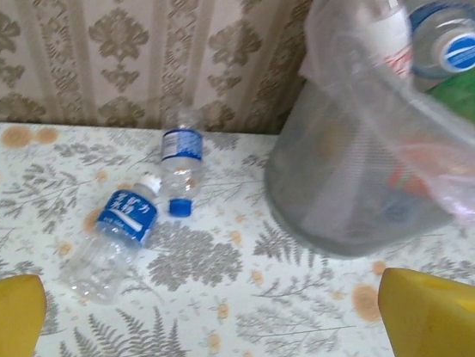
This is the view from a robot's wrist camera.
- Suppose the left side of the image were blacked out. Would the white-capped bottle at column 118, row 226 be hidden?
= yes
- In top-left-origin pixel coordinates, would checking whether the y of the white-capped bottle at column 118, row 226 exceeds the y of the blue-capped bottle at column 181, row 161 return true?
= yes
